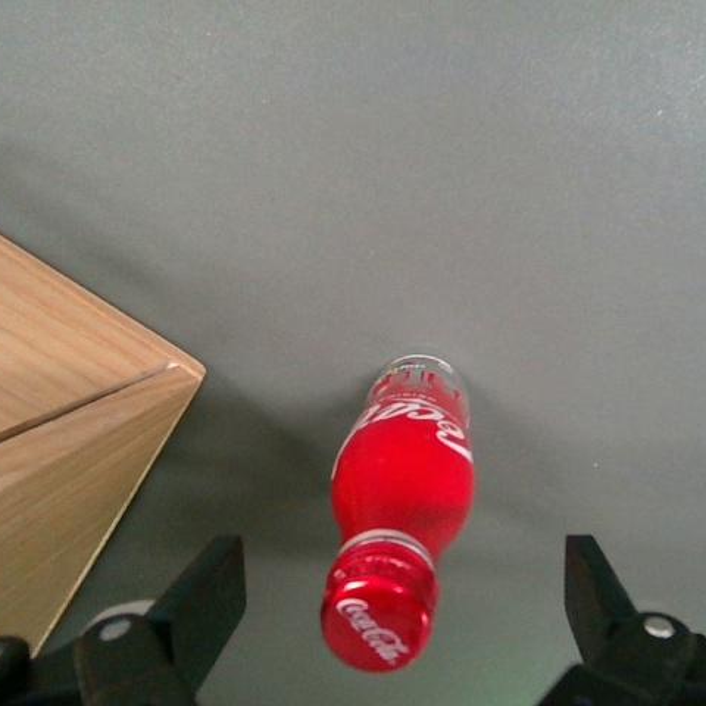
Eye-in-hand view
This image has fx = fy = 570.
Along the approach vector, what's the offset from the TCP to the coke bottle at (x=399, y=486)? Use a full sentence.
The fingertips would come level with the coke bottle at (x=399, y=486) after a forward move of 1.2in.
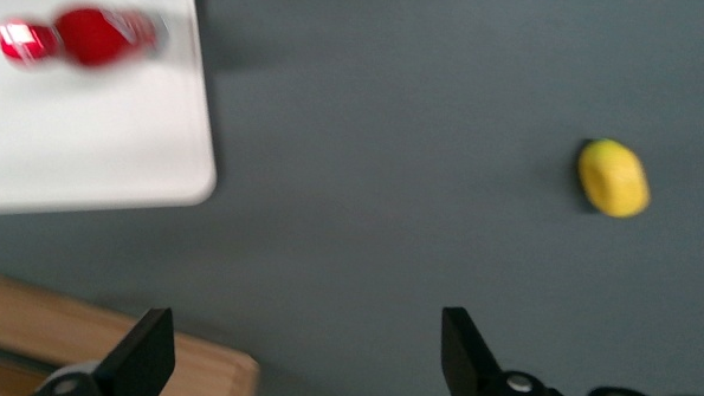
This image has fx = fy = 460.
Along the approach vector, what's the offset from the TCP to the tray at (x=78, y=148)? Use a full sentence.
The fingertips would come level with the tray at (x=78, y=148) after a forward move of 12.7in.
